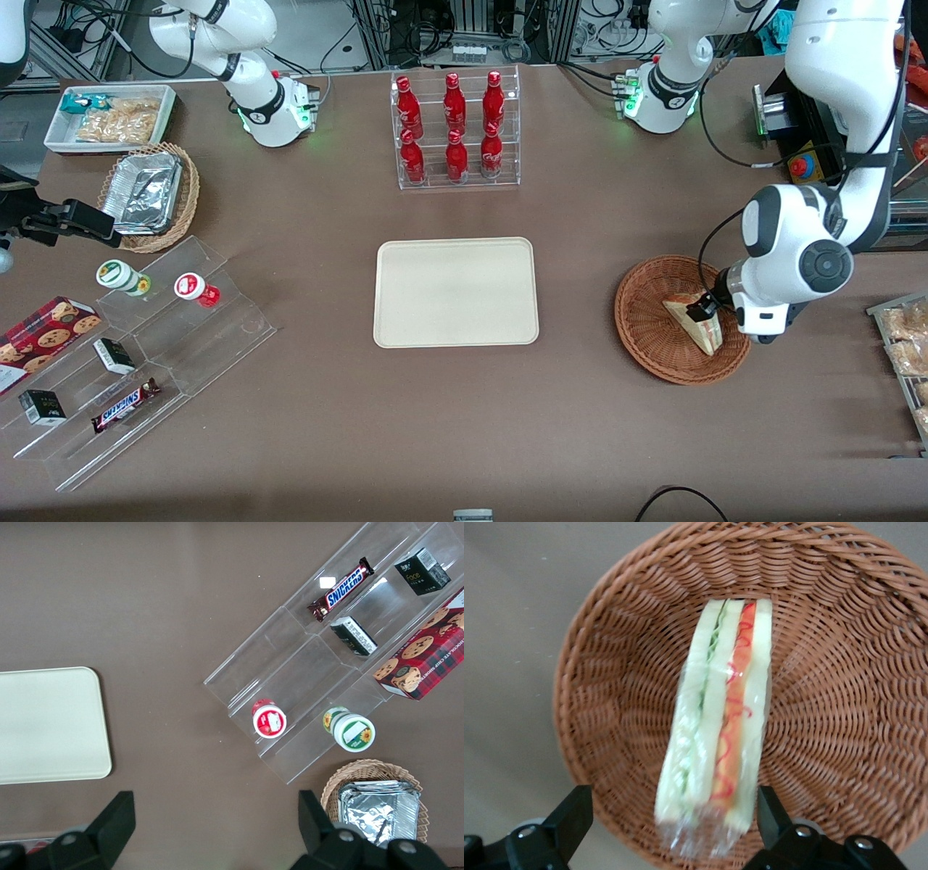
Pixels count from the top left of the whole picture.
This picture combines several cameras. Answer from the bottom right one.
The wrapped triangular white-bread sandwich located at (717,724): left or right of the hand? right
